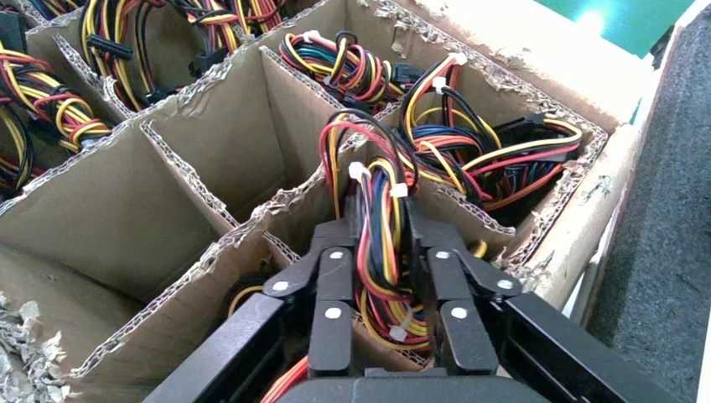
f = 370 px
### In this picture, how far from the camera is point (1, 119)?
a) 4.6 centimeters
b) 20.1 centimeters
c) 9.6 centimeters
b) 20.1 centimeters

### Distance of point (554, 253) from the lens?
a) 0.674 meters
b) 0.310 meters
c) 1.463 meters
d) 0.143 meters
d) 0.143 meters

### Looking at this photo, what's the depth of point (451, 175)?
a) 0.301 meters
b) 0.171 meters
b) 0.171 meters

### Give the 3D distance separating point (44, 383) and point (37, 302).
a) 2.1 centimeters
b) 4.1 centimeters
b) 4.1 centimeters

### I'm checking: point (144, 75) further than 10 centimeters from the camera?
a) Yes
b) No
a) Yes

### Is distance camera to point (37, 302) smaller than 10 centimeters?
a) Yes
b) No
b) No

